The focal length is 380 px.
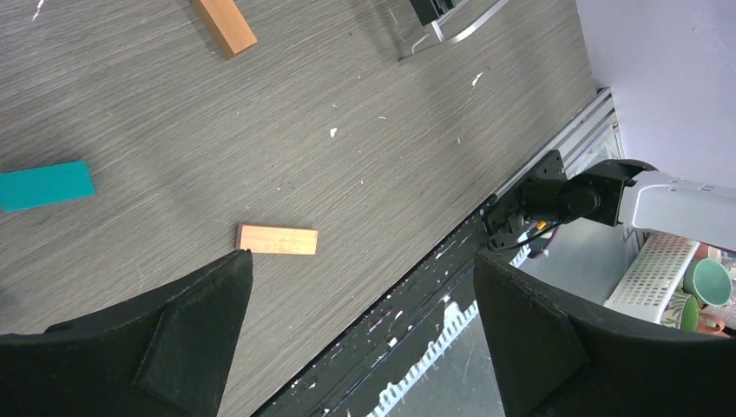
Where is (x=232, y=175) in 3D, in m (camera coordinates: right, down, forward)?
(-0.122, -0.032, 0.337)

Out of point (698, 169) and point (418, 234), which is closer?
point (418, 234)

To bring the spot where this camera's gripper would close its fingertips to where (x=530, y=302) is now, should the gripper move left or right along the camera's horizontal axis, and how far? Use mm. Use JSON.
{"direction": "right", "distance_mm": 44}

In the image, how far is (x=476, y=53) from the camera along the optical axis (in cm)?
49.6

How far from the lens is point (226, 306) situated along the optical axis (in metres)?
0.121

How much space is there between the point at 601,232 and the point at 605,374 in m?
0.770

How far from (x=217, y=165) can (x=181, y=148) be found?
0.103 ft

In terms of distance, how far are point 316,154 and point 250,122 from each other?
0.071 metres

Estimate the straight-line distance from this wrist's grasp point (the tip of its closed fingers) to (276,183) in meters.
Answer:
0.232

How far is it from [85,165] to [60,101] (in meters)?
0.053

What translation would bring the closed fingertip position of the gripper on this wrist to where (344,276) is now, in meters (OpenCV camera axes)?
(-0.023, 0.054, 0.262)

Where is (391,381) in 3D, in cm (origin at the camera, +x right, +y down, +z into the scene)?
(2.9, 20.9, 45.7)

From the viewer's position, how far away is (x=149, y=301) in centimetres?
9.0

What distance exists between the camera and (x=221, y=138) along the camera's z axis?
33.0 centimetres

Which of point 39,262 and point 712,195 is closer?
point 39,262

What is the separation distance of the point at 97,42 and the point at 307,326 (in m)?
0.305

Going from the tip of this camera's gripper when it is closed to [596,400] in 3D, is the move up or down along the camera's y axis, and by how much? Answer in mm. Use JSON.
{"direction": "down", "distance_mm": 17}

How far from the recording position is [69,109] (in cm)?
27.0

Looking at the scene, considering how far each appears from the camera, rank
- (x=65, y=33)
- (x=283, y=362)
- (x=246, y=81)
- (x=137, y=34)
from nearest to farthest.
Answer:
(x=65, y=33) < (x=137, y=34) < (x=246, y=81) < (x=283, y=362)

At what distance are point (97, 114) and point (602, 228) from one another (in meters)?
0.800

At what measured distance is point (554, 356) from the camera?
0.277ft

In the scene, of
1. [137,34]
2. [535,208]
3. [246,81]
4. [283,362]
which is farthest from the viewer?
[535,208]

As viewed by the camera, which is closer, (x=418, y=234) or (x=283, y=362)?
(x=283, y=362)

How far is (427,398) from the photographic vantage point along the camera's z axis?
0.495 metres

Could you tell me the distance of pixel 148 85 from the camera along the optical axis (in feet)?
0.972

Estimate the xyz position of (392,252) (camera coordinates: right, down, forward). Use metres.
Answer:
(0.030, 0.049, 0.445)

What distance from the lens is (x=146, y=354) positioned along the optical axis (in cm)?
7.8
